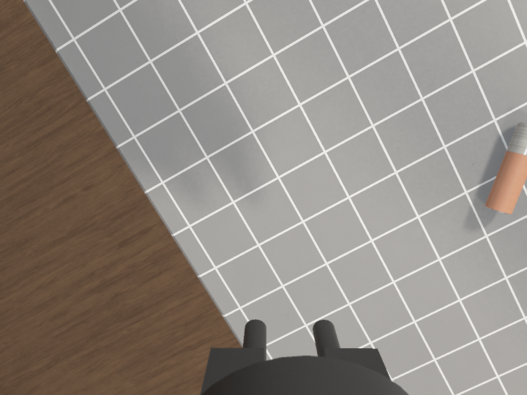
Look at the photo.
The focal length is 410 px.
my fingertips and the battery seen at x=510, y=173: how far apart?
14.9 centimeters
Would you say the point at x=432, y=366 is less than 10 centimeters from the gripper's fingertips? (yes/no)
no
Along the approach axis only, how far from the fingertips to the point at x=315, y=266?
6.9 centimeters
Align with the point at x=315, y=266: left or right?
right
sideways and vertical correction to aim the gripper at the point at x=382, y=137?
right by 5.6 centimeters, up by 7.9 centimeters
